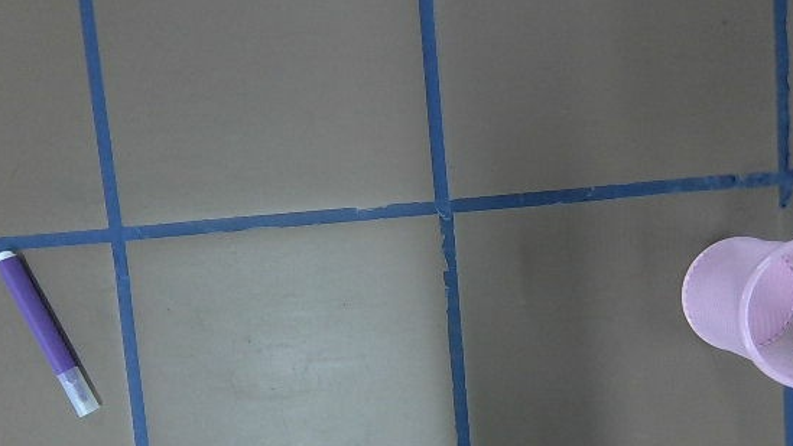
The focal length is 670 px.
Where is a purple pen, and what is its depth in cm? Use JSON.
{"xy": [46, 332], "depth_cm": 49.6}
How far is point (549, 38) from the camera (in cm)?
47.0
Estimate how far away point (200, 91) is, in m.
0.481
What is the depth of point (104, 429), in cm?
50.7
